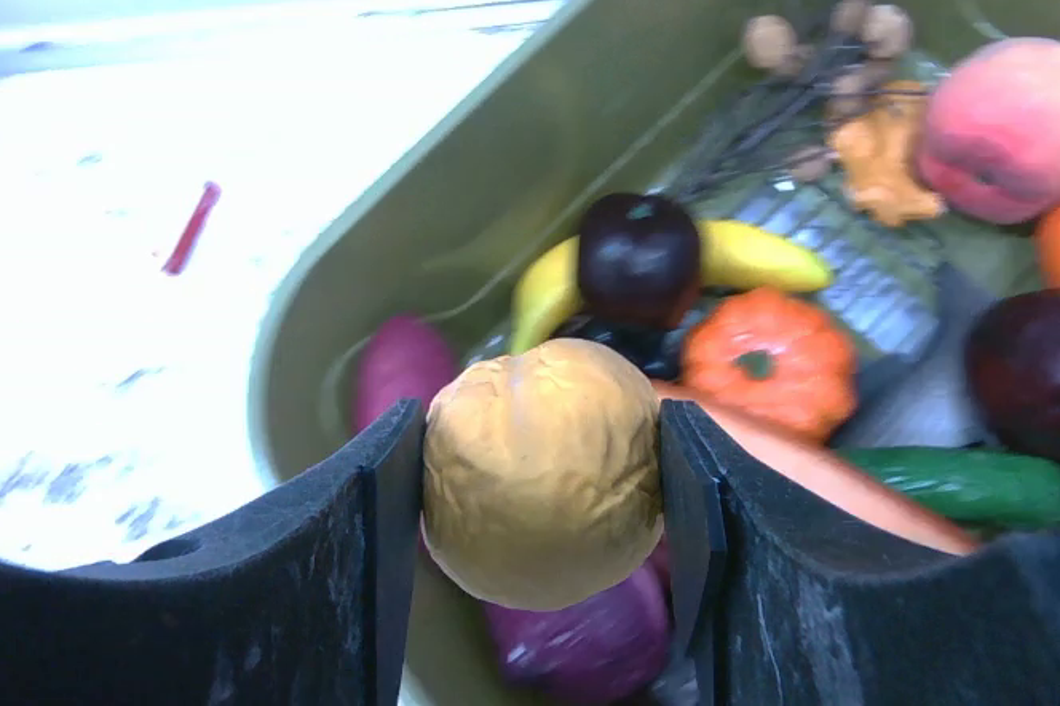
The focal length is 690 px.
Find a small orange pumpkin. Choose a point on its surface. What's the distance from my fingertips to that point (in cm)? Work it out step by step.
Where the fingertips would meet: at (547, 413), depth ≈ 14.9 cm
Small orange pumpkin: at (770, 353), depth ≈ 30.3 cm
Ahead = object depth - fingertip depth = 30.3 - 14.9 = 15.4 cm
Right of the fingertips ≈ 9.0 cm
Down from the fingertips ≈ -0.7 cm
Straight-line distance = sqrt(ahead^2 + right^2 + down^2) = sqrt(15.4^2 + 9.0^2 + (-0.7)^2) = 17.9 cm
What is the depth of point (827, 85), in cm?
34.4
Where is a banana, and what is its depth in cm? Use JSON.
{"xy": [751, 257], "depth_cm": 33.0}
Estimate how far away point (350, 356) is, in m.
0.287
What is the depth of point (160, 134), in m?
0.493
